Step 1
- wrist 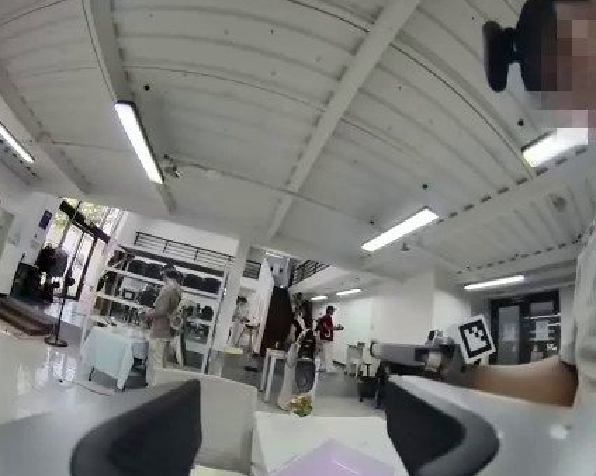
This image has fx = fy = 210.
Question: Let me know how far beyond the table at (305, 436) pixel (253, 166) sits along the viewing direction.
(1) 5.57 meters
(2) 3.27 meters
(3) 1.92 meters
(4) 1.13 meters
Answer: (3) 1.92 meters

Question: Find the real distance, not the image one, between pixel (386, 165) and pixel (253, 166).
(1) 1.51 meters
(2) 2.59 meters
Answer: (1) 1.51 meters

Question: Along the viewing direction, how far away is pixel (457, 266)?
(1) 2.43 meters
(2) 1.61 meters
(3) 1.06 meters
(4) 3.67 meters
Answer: (4) 3.67 meters

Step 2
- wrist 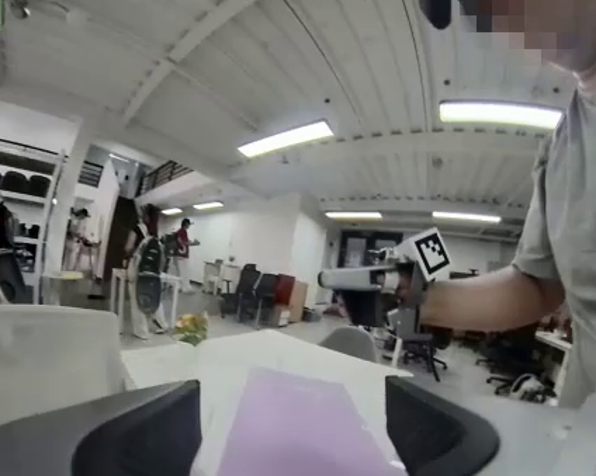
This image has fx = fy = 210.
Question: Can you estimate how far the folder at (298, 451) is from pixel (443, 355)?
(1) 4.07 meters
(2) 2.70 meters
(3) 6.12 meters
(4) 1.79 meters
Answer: (1) 4.07 meters

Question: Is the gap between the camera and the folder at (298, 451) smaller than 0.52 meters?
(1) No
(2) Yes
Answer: (2) Yes

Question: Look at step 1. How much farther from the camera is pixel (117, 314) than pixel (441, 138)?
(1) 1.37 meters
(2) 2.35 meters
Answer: (1) 1.37 meters

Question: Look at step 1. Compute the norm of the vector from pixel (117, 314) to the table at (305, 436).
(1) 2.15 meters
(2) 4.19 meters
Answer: (2) 4.19 meters

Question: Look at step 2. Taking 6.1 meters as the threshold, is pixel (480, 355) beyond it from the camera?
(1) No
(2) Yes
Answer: (1) No

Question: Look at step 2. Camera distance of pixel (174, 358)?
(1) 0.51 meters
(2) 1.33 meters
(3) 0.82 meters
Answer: (1) 0.51 meters

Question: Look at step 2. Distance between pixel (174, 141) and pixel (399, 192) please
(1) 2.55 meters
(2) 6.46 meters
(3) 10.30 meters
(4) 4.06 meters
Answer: (4) 4.06 meters

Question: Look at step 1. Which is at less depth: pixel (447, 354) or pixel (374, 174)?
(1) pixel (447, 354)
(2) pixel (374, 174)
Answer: (1) pixel (447, 354)

